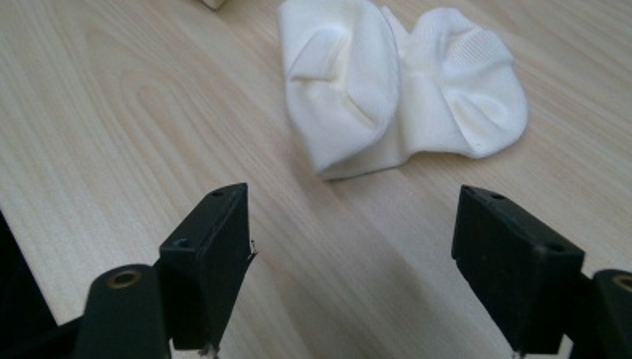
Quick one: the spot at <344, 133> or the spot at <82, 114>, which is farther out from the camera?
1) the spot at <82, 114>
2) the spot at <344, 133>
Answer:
1
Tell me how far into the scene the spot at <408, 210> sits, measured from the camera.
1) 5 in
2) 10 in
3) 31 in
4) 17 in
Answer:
1
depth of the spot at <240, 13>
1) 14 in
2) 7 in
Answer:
2
